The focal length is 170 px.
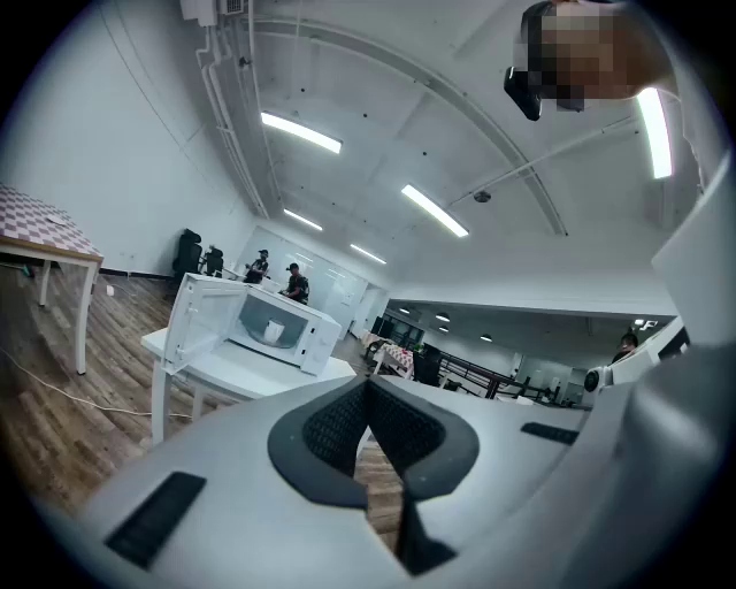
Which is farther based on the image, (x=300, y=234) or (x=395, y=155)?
(x=300, y=234)

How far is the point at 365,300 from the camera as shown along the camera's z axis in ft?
18.855

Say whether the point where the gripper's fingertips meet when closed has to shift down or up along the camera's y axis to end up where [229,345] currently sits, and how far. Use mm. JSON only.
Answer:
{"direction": "down", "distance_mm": 157}

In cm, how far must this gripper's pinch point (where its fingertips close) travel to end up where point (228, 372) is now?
55.3

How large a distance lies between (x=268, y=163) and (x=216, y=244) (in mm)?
2432

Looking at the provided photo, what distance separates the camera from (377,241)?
5940 mm

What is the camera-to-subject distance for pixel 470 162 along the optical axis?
196.7 centimetres

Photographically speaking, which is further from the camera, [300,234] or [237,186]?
[300,234]

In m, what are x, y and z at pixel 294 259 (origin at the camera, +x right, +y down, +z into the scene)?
(-2.319, -1.035, 5.328)

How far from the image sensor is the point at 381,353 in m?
3.333

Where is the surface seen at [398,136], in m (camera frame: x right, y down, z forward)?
(0.480, -2.351, 2.091)

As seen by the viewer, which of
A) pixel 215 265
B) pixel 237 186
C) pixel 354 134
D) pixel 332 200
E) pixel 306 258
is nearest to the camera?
pixel 354 134

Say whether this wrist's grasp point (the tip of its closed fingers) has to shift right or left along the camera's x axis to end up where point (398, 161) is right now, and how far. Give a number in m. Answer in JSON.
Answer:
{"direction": "right", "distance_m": 0.541}

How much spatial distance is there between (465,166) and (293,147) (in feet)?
11.414

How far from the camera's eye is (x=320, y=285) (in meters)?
5.423

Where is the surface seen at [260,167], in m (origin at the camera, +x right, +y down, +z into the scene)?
(-2.655, -3.106, 3.393)

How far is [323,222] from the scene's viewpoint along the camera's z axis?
563.9 cm

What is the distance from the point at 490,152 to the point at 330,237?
16.565 ft

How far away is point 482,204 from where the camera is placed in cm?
248.7

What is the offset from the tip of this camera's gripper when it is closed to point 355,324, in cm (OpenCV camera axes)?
(-36.0, 103.6, 543.0)

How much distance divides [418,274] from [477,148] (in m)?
3.642

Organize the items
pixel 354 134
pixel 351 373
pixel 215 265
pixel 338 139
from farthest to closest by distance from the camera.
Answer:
pixel 215 265, pixel 354 134, pixel 338 139, pixel 351 373

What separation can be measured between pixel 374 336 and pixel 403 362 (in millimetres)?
1448

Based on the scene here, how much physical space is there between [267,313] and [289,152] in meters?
4.322

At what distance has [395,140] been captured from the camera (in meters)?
2.193

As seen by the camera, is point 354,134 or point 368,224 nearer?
point 354,134

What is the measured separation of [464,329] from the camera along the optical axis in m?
5.932
